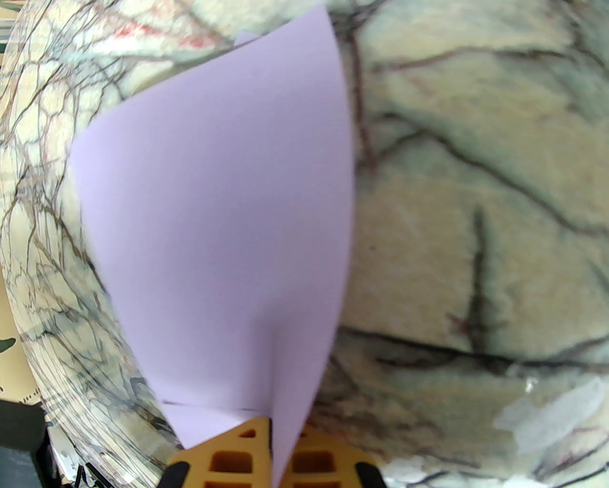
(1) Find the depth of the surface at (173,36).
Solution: approx. 8.5 centimeters
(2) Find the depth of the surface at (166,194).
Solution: approx. 10.0 centimeters
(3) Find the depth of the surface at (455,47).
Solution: approx. 4.8 centimeters
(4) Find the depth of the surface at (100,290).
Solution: approx. 13.9 centimeters
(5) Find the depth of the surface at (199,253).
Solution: approx. 9.6 centimeters
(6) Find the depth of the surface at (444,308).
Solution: approx. 6.1 centimeters
